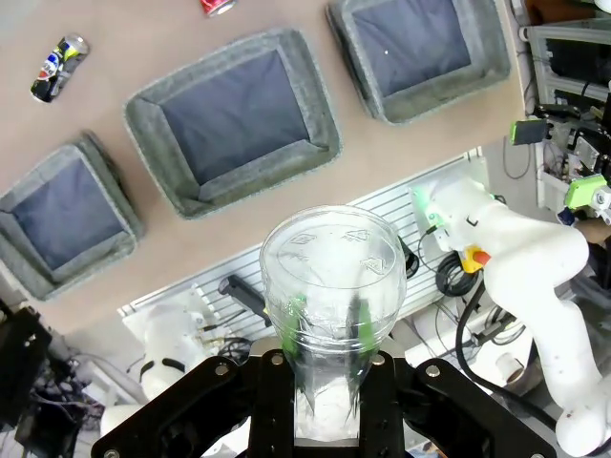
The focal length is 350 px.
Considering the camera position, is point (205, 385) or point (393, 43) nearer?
point (205, 385)

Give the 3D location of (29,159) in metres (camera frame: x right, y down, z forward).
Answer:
(-0.511, -0.135, 0.475)

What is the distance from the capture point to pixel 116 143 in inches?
20.09

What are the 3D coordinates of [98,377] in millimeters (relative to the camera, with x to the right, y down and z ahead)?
(-1365, 932, 1827)

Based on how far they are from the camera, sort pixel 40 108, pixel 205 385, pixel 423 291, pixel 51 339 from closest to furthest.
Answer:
pixel 205 385 → pixel 40 108 → pixel 423 291 → pixel 51 339

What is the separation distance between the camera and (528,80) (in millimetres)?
1530

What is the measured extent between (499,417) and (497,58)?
64.9 cm

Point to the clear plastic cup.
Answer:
[329, 272]

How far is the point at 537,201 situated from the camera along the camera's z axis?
195.3 centimetres

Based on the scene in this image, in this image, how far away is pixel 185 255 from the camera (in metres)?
0.635

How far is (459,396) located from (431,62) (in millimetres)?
611

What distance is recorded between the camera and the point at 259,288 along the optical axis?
0.878 meters

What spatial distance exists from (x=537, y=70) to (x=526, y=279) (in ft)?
5.322

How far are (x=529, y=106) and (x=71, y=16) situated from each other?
81.80 inches

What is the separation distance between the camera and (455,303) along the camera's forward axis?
1037 millimetres

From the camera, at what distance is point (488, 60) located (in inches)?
21.49

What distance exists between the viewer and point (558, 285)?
0.514m

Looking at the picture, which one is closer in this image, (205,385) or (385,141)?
(205,385)
